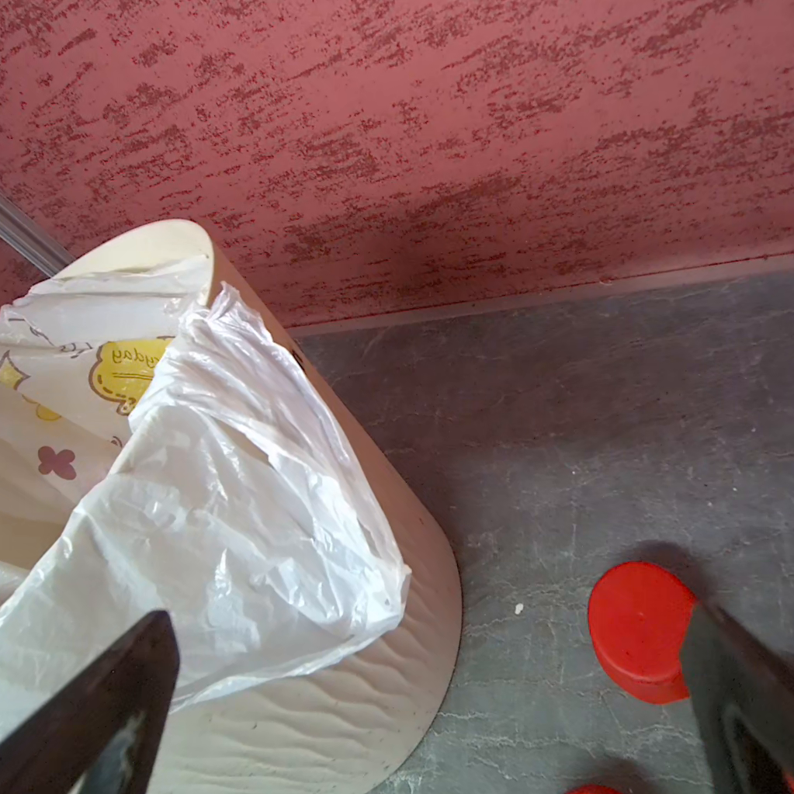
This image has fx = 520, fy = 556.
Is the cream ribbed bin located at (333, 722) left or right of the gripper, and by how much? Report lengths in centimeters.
5.0 centimeters to the left
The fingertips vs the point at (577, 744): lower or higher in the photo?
Higher
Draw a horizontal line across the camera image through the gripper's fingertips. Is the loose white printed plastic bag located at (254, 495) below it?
No
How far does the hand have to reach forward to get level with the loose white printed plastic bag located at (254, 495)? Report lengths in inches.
3.2 inches
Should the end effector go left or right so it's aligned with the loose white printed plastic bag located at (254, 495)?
Left
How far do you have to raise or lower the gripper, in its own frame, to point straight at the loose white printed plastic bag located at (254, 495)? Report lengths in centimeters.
3.9 centimeters down
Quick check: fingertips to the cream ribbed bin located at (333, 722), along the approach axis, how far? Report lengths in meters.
0.103 meters
